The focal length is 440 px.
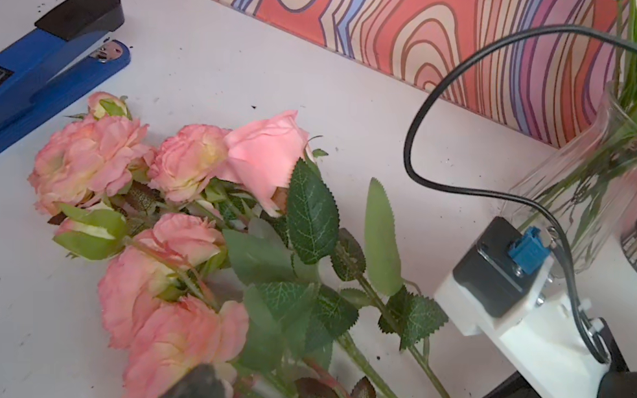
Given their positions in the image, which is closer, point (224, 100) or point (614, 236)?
point (224, 100)

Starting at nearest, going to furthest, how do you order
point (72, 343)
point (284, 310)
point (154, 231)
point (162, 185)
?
point (284, 310) < point (154, 231) < point (72, 343) < point (162, 185)

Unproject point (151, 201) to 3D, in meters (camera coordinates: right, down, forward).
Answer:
(-0.104, -0.001, 0.327)

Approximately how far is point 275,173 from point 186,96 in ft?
0.644

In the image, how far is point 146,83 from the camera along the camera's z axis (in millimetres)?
435

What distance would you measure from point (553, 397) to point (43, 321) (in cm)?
27.9

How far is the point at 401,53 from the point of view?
58.0 cm

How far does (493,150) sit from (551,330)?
1.250ft

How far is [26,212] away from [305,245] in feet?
0.624

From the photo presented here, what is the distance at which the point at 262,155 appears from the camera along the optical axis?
0.285m

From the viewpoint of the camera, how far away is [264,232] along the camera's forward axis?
0.317 meters

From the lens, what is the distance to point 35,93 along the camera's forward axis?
37.0 cm

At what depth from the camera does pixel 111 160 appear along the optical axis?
0.972 feet

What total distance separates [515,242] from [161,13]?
45.4 cm

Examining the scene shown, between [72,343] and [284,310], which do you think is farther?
[72,343]

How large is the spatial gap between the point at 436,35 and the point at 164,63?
12.81 inches

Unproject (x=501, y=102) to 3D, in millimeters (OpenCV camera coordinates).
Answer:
(272, -134, 597)

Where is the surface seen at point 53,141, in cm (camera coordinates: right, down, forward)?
(-14.9, -3.5, 30.2)

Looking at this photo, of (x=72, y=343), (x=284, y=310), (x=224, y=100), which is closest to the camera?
(x=284, y=310)

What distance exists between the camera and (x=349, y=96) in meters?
0.514

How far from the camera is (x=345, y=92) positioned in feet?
1.696

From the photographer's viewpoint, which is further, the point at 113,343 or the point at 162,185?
the point at 162,185

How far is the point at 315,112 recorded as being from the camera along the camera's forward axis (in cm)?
48.0
